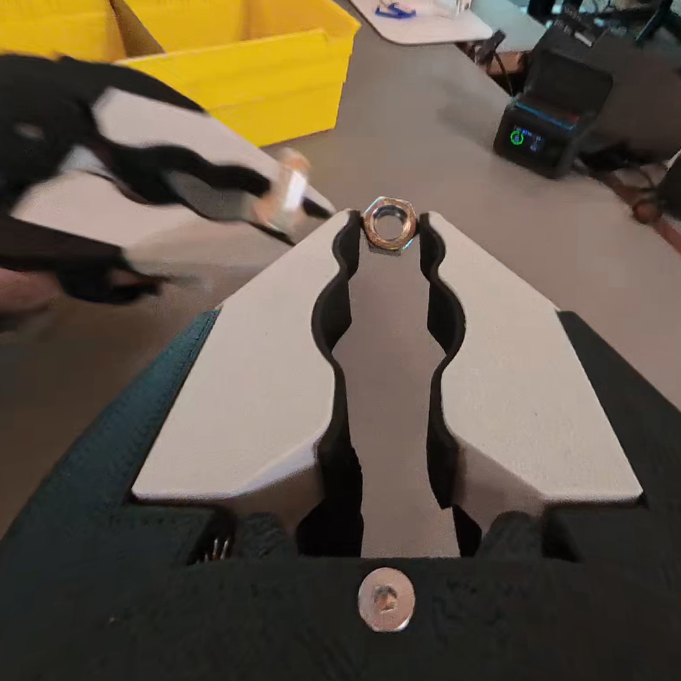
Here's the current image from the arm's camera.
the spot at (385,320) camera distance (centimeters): 33.5
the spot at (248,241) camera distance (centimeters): 18.0
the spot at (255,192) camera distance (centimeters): 19.8
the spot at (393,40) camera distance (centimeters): 56.0
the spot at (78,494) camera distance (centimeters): 7.2
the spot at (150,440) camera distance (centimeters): 7.8
